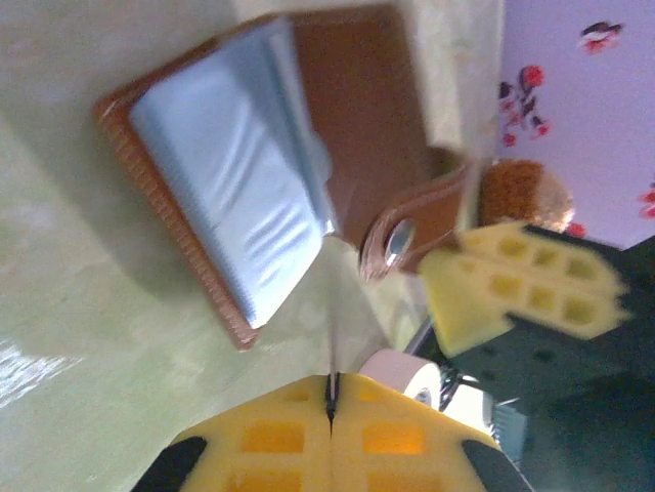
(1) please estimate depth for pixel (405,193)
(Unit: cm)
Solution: 12.5 cm or so.
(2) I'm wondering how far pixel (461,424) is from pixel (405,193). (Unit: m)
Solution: Best guess: 0.073 m.
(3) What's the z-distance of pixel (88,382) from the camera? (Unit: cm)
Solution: Maybe 12.3 cm.
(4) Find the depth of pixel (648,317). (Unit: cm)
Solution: About 12.9 cm from the camera.
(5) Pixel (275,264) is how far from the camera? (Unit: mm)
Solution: 158 mm or so.
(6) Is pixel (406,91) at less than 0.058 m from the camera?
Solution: nope
